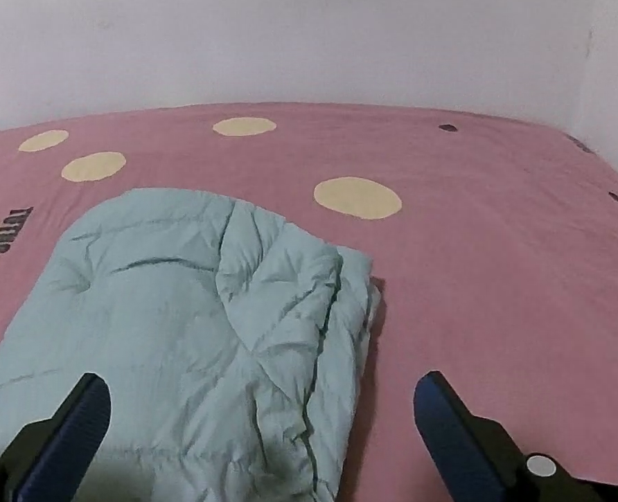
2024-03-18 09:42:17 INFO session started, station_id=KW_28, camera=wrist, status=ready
### Which object, the surface at (338, 222) or the light blue quilted garment located at (187, 360), has more distance to the camera? Return JSON.
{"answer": "surface at (338, 222)"}

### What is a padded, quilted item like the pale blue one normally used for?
It is normally used to keep someone warm.

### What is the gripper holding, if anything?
Nothing

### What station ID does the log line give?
The log line gives the station ID as KW_28.

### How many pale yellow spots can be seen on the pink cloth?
Four

